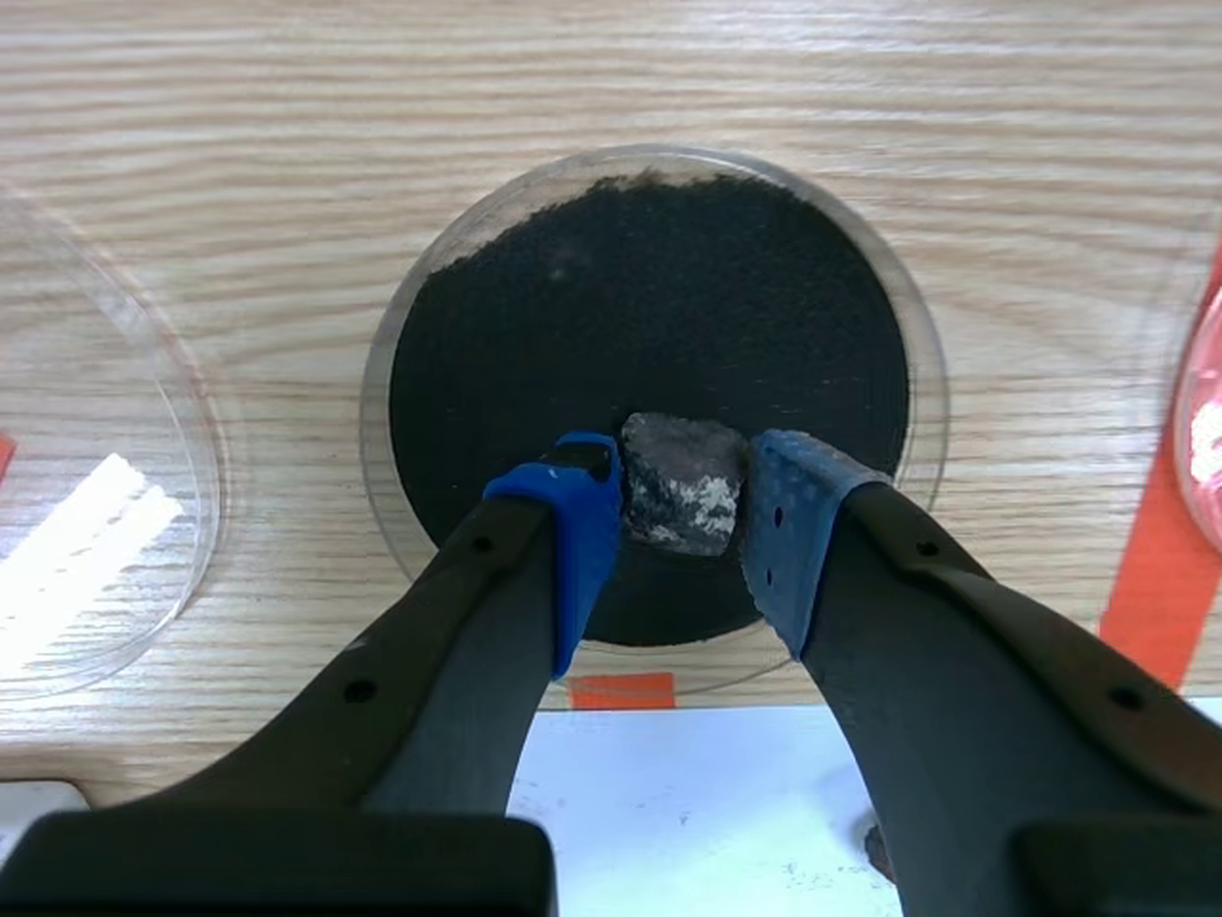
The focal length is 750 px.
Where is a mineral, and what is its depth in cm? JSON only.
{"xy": [682, 484], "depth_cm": 13.6}
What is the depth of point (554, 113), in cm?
10.6
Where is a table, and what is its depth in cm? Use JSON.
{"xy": [575, 79], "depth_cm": 10.5}
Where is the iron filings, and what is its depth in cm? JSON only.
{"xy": [650, 308], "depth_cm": 11.6}
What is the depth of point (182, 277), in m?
0.115
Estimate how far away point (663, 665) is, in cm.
14.5
